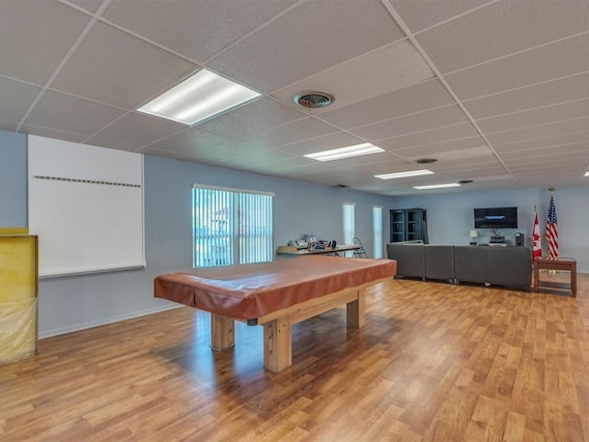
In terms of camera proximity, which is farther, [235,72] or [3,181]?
[3,181]

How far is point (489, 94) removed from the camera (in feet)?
7.73

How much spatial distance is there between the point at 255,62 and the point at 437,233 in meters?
9.55

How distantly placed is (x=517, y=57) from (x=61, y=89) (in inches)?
125

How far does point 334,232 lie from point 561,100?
5853 mm

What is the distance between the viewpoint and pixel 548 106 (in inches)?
100

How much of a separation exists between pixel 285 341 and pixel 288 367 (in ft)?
0.76

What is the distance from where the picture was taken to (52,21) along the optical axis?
1611 mm

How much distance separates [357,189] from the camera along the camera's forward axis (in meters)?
8.48

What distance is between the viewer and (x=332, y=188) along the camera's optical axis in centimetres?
794

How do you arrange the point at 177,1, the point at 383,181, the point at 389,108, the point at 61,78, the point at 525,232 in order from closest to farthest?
1. the point at 177,1
2. the point at 61,78
3. the point at 389,108
4. the point at 383,181
5. the point at 525,232

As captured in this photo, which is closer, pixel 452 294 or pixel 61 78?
pixel 61 78

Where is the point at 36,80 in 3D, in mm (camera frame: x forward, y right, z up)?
(2245, -1803, 987)

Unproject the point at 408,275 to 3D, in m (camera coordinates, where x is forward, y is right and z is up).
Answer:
(7.02, 2.65, -1.27)

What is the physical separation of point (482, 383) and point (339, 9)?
9.23 ft

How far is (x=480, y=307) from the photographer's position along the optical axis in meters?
4.55

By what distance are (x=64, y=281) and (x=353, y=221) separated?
6703 mm

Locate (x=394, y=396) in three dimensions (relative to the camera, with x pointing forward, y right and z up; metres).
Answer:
(2.26, 0.75, -1.31)

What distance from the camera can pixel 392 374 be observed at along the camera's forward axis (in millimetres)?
2607

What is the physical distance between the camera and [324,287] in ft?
9.34

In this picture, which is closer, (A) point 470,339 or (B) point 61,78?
(B) point 61,78

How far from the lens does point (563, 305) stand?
4538mm

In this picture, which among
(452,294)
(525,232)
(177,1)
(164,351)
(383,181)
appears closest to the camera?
(177,1)
